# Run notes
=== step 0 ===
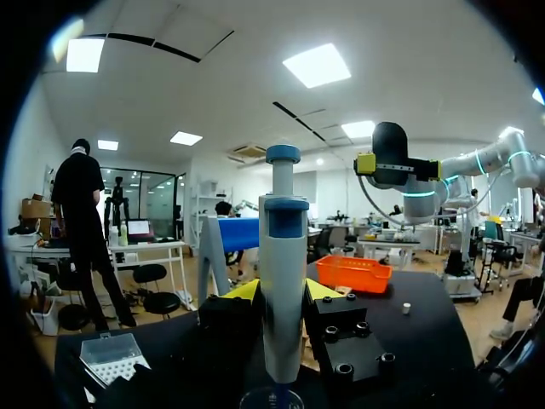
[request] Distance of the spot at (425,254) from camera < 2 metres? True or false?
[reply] False.
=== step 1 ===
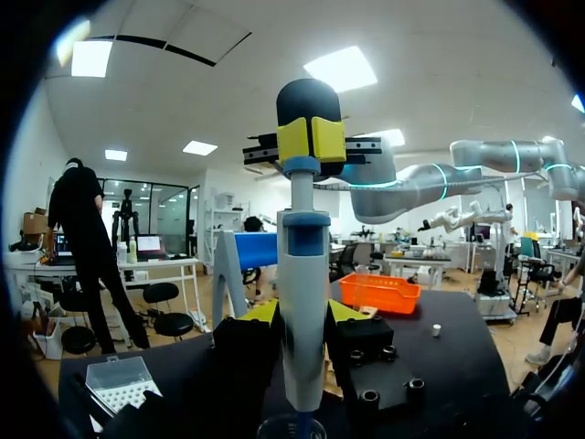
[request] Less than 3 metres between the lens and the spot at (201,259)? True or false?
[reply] False.
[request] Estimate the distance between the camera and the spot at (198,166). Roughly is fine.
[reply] About 4.3 metres.
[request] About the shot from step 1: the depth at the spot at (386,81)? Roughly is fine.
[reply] About 1.5 metres.
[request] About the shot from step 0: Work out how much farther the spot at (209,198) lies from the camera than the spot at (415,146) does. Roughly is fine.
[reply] About 1.6 metres.
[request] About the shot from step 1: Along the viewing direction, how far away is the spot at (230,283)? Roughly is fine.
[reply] About 0.3 metres.
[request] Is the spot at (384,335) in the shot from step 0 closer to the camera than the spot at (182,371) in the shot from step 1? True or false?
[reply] False.
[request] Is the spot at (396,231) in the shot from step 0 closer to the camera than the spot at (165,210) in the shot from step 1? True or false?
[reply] True.
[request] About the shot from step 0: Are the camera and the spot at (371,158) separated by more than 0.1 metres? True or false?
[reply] True.
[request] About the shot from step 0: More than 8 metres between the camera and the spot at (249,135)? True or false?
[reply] False.
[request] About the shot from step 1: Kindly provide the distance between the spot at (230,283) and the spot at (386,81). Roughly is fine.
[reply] About 2.4 metres.
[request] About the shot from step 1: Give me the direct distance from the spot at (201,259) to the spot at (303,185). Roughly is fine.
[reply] About 5.1 metres.
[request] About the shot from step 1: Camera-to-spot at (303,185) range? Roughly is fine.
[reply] About 0.1 metres.
